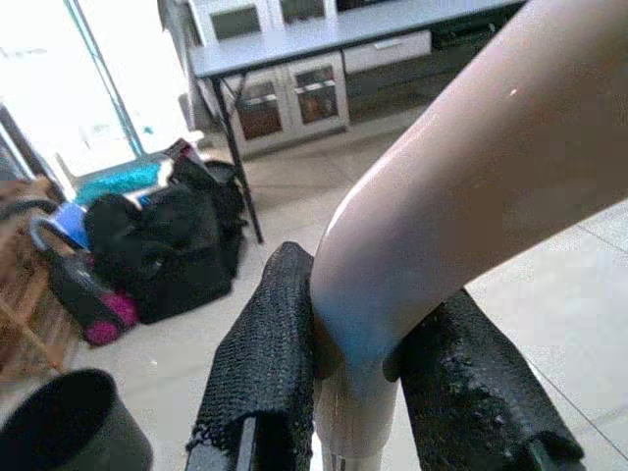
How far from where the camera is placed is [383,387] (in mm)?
80

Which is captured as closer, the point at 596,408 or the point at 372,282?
the point at 372,282

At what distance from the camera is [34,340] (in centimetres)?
107.4

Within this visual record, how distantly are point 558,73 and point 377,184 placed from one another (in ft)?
0.11

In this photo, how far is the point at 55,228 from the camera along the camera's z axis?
1190 millimetres

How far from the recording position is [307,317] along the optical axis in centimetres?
6.4

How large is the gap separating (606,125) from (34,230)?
138.4 centimetres

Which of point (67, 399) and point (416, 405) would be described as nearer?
point (416, 405)

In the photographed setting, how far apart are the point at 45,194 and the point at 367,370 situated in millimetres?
1566

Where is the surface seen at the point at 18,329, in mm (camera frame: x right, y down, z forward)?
(-774, 255, 1034)

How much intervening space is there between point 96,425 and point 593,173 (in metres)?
1.11

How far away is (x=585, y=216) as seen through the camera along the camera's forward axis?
0.225 ft

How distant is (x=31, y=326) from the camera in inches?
46.55

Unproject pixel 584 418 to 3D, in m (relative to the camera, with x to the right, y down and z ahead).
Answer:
(0.575, 0.400, 0.852)

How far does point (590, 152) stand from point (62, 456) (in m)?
1.17

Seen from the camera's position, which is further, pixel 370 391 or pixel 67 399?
pixel 67 399

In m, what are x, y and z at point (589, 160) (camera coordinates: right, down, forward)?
(0.044, -0.011, 0.063)

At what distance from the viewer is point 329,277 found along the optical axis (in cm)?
6.6

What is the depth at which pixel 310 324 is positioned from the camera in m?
0.06

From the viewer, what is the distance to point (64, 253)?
1.19m

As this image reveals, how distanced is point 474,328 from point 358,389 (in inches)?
1.04
